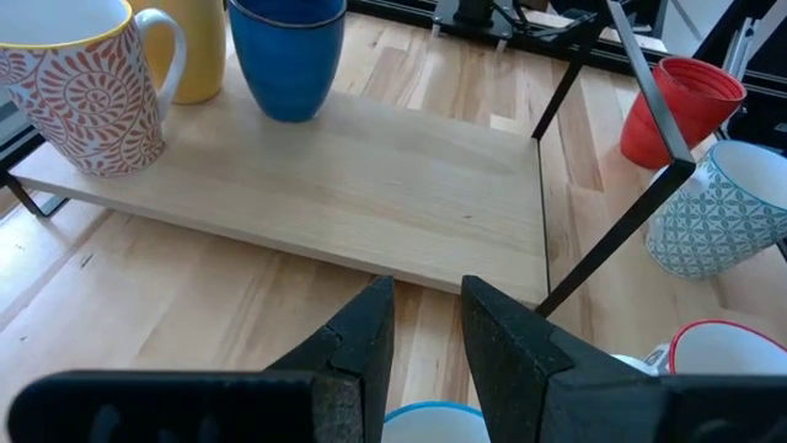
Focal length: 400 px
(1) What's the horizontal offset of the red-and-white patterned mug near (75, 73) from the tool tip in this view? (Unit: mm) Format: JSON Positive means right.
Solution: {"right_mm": -195}
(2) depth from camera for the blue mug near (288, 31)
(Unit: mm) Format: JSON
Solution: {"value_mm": 281}
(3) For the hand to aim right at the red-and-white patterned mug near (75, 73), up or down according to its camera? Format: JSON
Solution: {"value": "up"}
